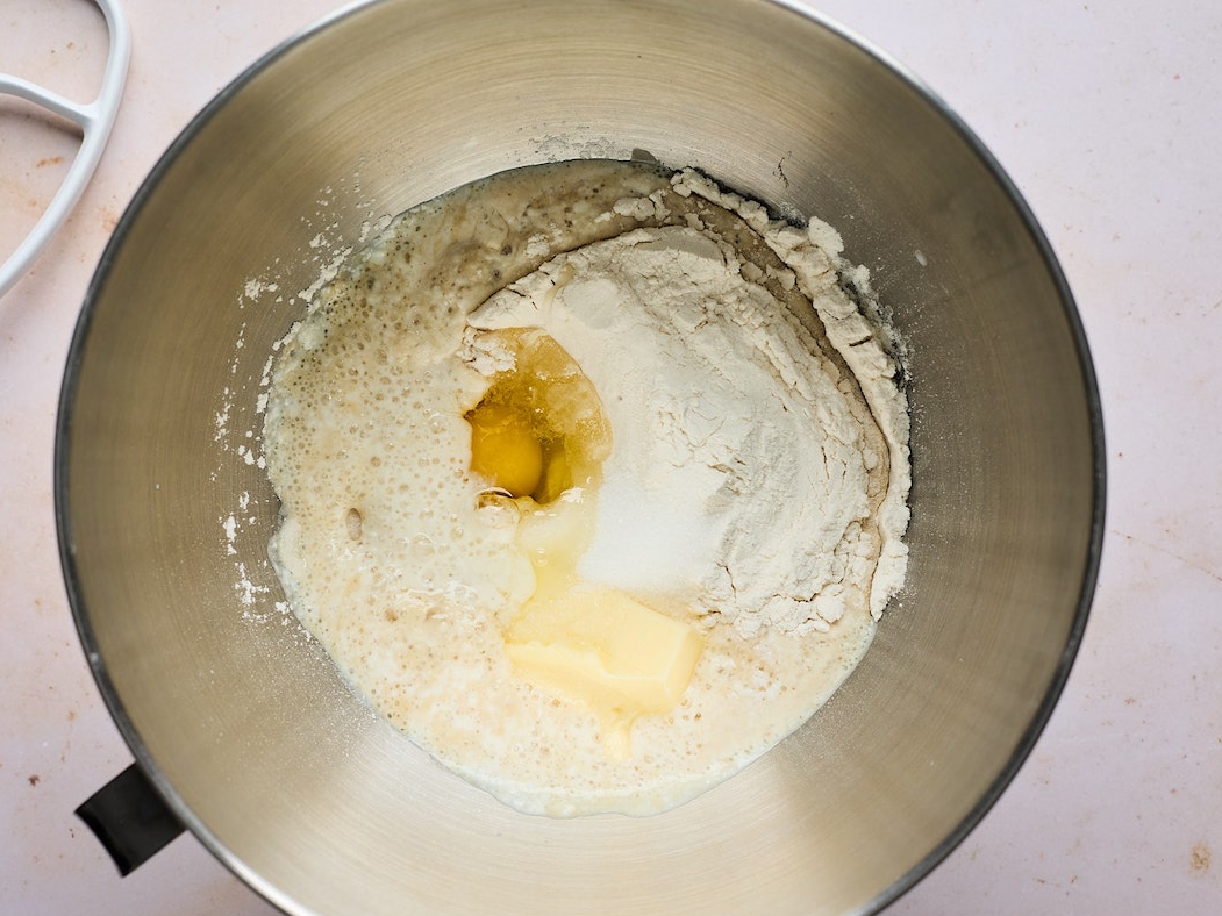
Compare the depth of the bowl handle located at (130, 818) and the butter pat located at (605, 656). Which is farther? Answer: The butter pat
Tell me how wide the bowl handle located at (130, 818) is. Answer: 1.8cm
